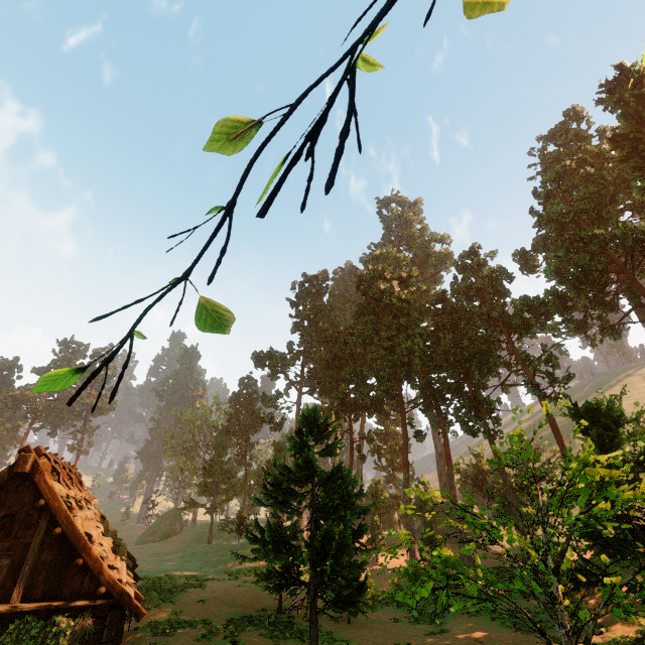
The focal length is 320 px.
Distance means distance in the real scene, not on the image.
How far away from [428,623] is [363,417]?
3916 cm

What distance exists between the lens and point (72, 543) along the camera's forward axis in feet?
34.5

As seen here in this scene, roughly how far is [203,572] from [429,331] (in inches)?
1293

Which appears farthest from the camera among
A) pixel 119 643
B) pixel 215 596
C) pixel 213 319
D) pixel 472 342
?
pixel 472 342

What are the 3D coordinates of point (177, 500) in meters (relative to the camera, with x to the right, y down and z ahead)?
(-32.32, 39.75, 72.06)

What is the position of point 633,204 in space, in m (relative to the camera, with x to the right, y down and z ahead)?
(28.83, -10.98, 29.91)

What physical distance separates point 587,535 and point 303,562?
9100mm

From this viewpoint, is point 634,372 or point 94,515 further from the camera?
point 634,372

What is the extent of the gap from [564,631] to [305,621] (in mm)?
17519

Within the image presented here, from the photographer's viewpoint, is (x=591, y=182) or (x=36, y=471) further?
(x=591, y=182)

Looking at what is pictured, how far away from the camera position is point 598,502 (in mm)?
5062

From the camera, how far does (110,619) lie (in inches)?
400

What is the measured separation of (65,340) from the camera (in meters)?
70.4

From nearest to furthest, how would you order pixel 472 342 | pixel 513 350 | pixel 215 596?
1. pixel 215 596
2. pixel 472 342
3. pixel 513 350

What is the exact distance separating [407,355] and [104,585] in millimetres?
26441

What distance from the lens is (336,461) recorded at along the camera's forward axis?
2354 inches

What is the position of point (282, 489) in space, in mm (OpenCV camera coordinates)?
(-1398, 5859, 11328)

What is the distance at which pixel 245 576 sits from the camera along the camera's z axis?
27906 mm

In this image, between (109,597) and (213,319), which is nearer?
(213,319)

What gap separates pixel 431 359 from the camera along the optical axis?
101 feet

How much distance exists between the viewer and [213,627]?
57.0 ft

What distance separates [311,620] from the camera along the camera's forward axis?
9844 millimetres

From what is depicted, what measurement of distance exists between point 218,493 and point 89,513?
131 ft
